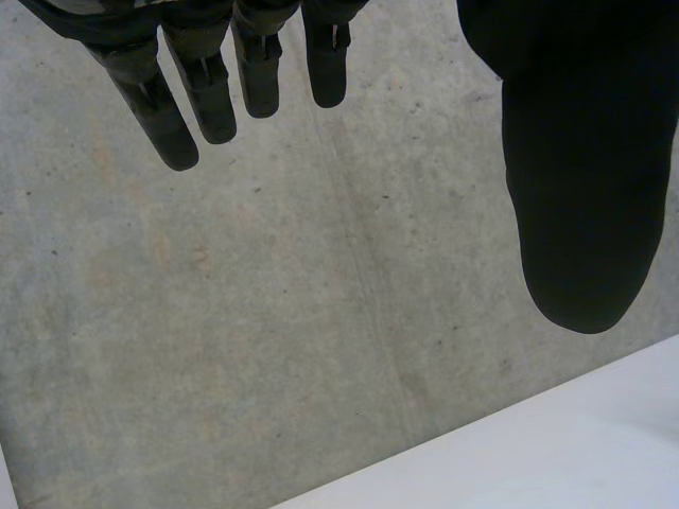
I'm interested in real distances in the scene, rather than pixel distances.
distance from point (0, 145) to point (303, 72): 470 mm
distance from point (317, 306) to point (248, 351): 130 mm
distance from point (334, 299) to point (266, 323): 118 mm
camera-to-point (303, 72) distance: 711 mm
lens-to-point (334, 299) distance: 696 mm
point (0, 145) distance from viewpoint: 596 mm
